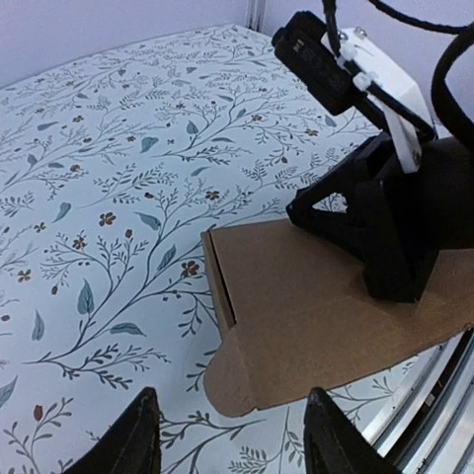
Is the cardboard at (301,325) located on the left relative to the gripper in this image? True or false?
False.

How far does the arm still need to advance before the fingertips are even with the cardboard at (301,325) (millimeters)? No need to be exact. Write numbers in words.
Sixty millimetres.

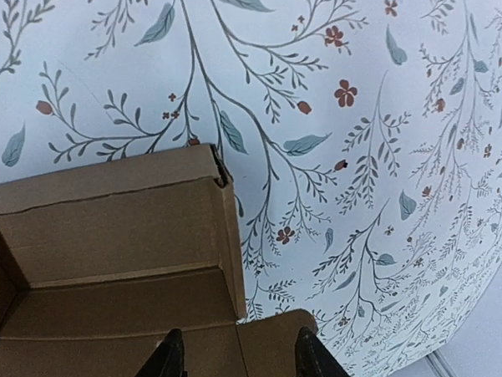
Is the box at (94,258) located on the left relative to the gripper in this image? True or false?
True.

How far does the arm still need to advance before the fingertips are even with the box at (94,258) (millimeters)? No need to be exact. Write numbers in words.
Eighty millimetres.

